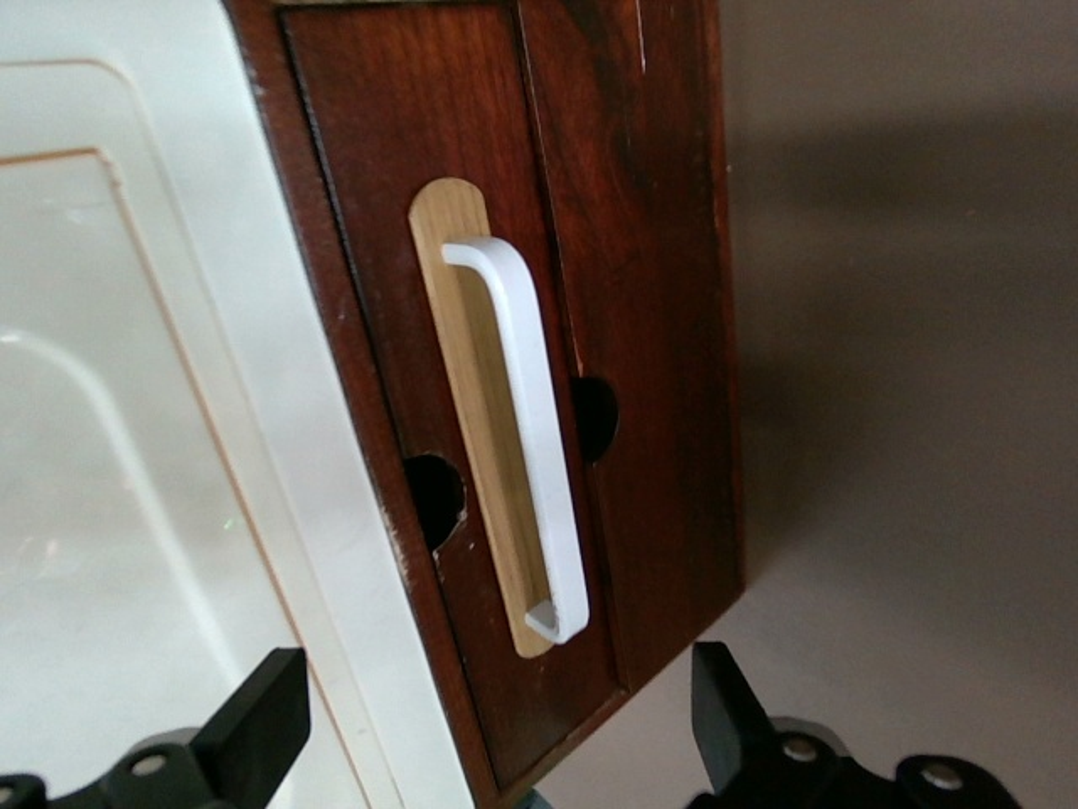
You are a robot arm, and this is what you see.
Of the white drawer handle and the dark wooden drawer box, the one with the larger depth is the dark wooden drawer box.
